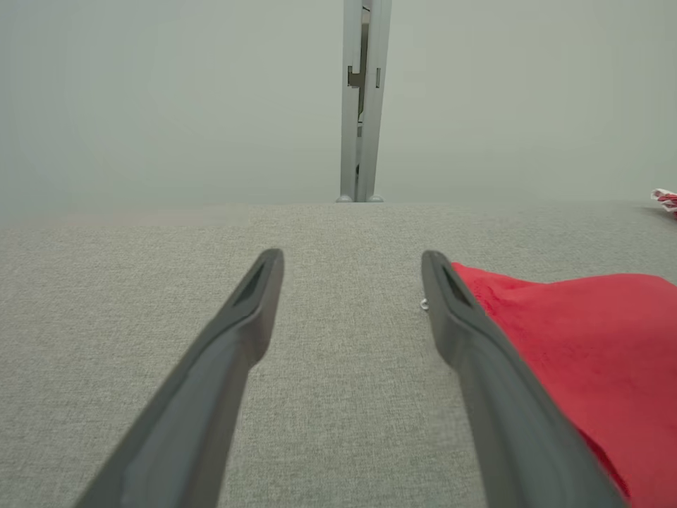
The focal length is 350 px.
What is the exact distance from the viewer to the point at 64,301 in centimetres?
27.8

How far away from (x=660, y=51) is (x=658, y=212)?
0.46 m

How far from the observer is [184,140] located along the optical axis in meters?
0.68

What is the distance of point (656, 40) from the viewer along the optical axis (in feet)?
2.13

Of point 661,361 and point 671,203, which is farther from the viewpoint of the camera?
point 671,203

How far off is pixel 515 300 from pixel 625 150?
2.763ft

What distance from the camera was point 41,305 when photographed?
0.901 feet

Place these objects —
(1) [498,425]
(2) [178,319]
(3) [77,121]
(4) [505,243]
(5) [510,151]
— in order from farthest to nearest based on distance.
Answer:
(5) [510,151]
(3) [77,121]
(4) [505,243]
(2) [178,319]
(1) [498,425]

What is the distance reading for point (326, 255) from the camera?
1.095ft

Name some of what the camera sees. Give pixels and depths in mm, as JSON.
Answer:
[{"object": "metal post", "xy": [364, 106], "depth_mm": 680}]

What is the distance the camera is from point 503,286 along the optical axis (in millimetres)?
242

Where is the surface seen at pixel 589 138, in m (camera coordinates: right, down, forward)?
(0.574, -0.264, 0.759)

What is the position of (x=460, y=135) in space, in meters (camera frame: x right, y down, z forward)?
(0.264, -0.255, 0.728)

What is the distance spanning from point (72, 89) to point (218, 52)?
0.922 feet

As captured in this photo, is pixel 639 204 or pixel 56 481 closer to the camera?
pixel 56 481

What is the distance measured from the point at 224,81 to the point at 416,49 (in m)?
0.36

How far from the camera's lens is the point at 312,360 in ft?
0.77

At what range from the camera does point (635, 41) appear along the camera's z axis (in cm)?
64.8
